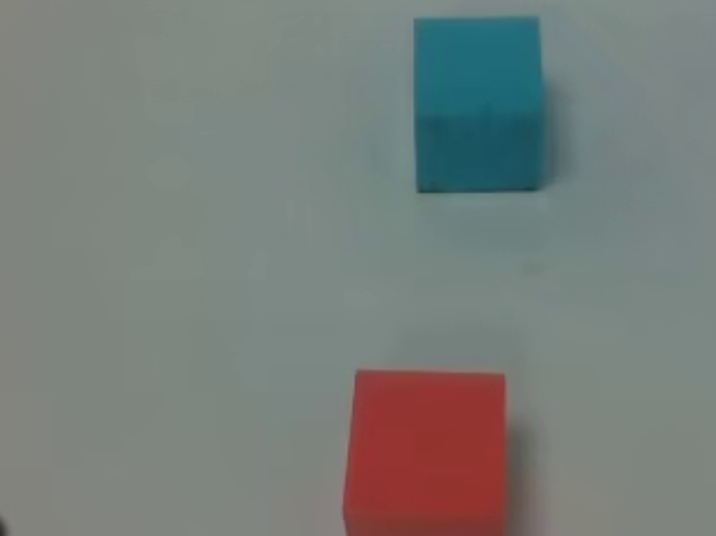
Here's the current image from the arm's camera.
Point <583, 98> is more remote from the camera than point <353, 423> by 10.1 cm.
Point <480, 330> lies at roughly 38.7 cm from the camera.
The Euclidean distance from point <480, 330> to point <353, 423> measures 6.6 cm.
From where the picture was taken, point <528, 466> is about 36.1 cm away.
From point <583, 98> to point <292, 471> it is 15.8 cm.
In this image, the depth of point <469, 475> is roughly 32.4 cm.
